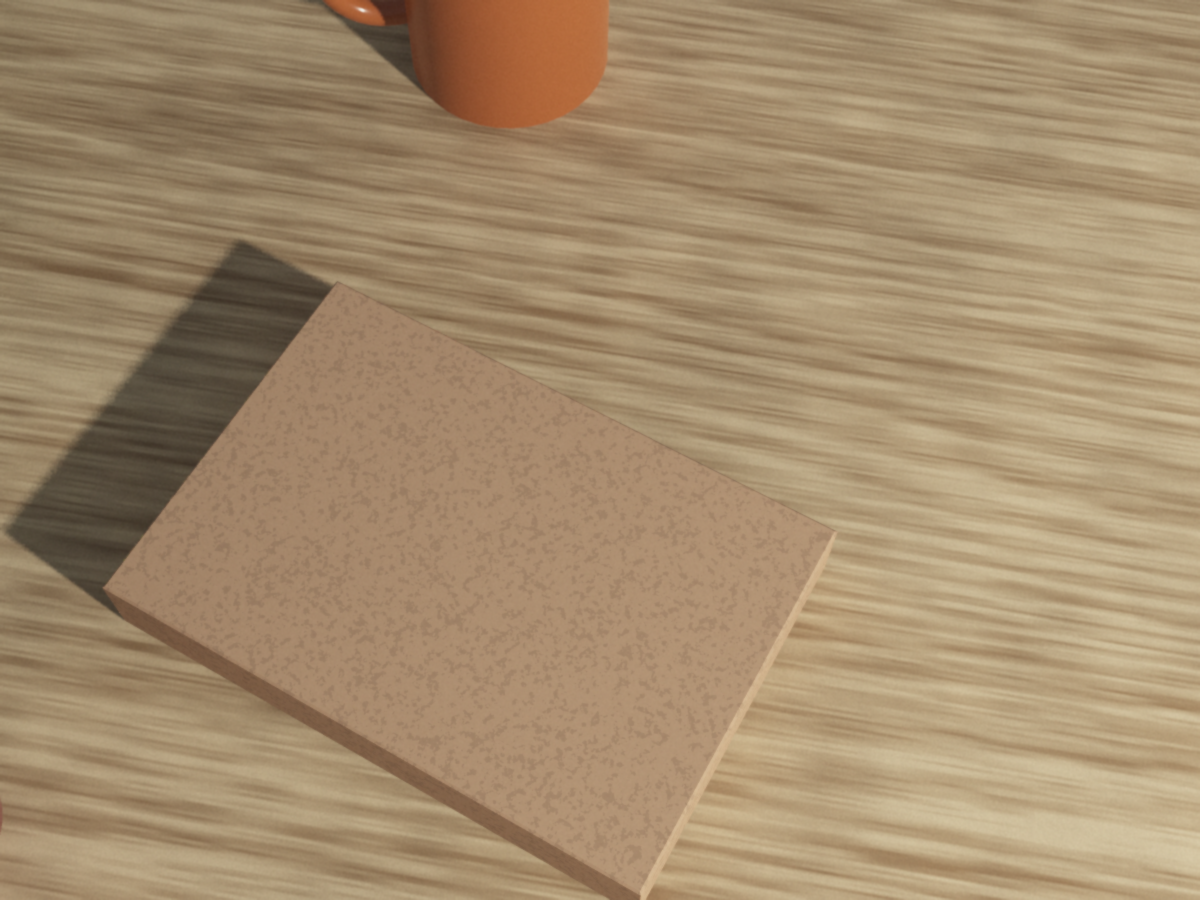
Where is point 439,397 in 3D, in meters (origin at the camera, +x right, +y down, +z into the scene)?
(-0.054, -0.018, 0.530)

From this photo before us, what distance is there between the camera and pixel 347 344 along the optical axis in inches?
21.20

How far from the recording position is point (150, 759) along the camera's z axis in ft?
1.648

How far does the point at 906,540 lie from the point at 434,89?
10.00 inches

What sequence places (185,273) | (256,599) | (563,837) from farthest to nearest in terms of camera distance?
(185,273) → (256,599) → (563,837)

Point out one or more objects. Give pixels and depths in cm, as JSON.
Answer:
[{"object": "box", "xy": [478, 587], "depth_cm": 49.8}]

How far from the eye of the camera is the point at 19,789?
1.632 feet

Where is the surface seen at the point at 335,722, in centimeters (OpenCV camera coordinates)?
(-8.1, 8.3, 48.0)

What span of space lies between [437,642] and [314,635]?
0.038 metres

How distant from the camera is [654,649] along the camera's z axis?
19.29 inches

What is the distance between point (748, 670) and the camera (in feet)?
1.599

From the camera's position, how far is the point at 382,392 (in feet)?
1.739

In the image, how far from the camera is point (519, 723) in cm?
47.8

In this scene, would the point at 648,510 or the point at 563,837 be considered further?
the point at 648,510

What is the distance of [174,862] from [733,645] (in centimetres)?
18.6

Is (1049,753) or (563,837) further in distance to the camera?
(1049,753)

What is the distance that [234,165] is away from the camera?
2.001 feet

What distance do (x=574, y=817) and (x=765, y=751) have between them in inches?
2.93
